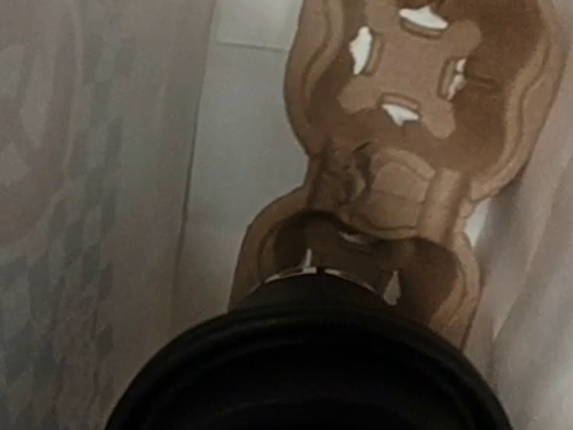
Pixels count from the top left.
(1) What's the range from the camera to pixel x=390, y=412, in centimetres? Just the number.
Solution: 6.8
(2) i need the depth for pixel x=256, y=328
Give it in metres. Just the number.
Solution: 0.082
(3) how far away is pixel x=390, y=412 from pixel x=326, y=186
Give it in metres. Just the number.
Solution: 0.138
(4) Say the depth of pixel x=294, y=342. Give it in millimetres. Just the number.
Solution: 82
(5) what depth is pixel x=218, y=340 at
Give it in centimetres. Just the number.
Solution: 8.2
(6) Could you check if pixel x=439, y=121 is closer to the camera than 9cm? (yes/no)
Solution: No.
